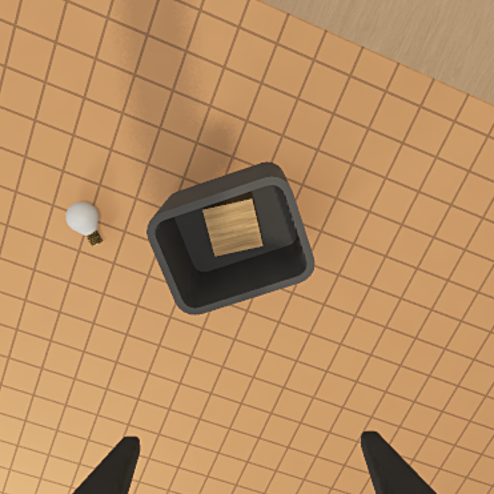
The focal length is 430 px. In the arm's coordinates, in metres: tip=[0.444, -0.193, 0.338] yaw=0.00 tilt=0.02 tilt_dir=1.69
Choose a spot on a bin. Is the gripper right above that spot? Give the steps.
Bin: at (237, 270)
Spot straight below the gripper: (248, 202)
Error right in the image ≈ -0.012 m
Error up in the image ≈ -0.079 m
Image right, in the arm's axes = (cos(yaw), sin(yaw)) = (cos(0.00), sin(0.00)) = (1.000, 0.000)
Image up, in the arm's axes = (-sin(yaw), cos(yaw)) = (0.000, 1.000)
Move = error right × image right + error up × image up = -0.012 × (1.000, 0.000) + (-0.079) × (0.000, 1.000) = (-0.012, -0.079) m
New position = tip + move = (0.444, -0.193) + (-0.012, -0.079) = (0.432, -0.272) m
Distance to move = √((-0.012)² + (-0.079)²) = 0.080 m
Lined up (within 0.02 m)? 0.080 ≥ 0.02, so no
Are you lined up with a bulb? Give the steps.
Bulb: at (84, 221)
Spot straight below the gripper: (248, 202)
Error right in the image ≈ -0.164 m
Error up in the image ≈ -0.024 m
Image right, in the arm's axes = (cos(yaw), sin(yaw)) = (cos(0.00), sin(0.00)) = (1.000, 0.000)
Image up, in the arm's axes = (-sin(yaw), cos(yaw)) = (0.000, 1.000)
Move = error right × image right + error up × image up = -0.164 × (1.000, 0.000) + (-0.024) × (0.000, 1.000) = (-0.164, -0.024) m
New position = tip + move = (0.444, -0.193) + (-0.164, -0.024) = (0.280, -0.217) m
Distance to move = √((-0.164)² + (-0.024)²) = 0.166 m
Lined up (within 0.02 m)? 0.166 ≥ 0.02, so no
